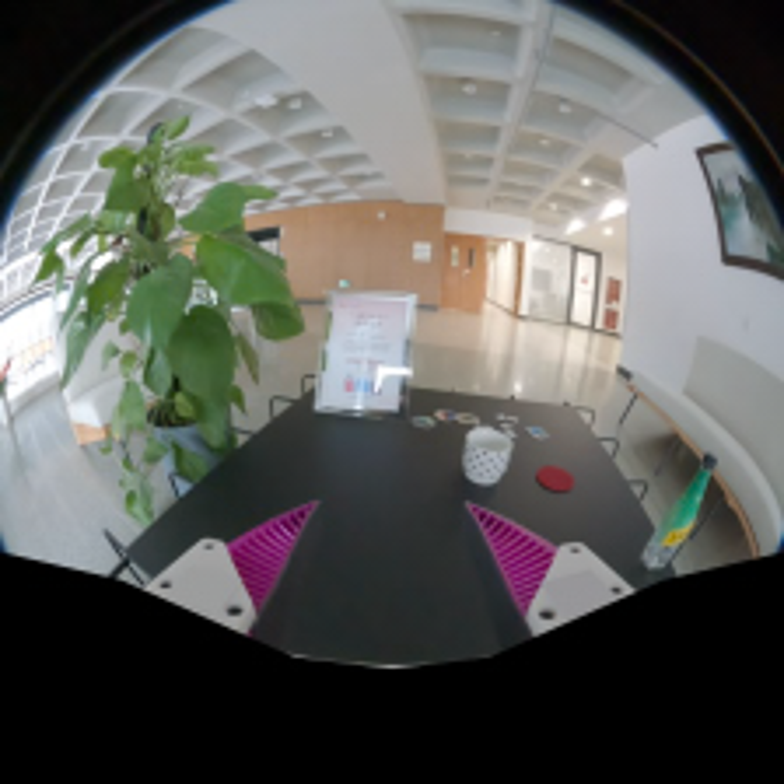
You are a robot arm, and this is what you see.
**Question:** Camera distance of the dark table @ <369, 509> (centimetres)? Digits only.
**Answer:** 48

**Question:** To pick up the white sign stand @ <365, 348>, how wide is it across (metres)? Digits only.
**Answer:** 0.22

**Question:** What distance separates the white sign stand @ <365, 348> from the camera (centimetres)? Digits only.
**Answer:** 80

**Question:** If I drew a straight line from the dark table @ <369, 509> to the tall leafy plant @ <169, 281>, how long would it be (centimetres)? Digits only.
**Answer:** 55

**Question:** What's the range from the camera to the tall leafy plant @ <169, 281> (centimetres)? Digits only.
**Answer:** 42

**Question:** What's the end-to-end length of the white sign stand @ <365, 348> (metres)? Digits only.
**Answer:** 0.32

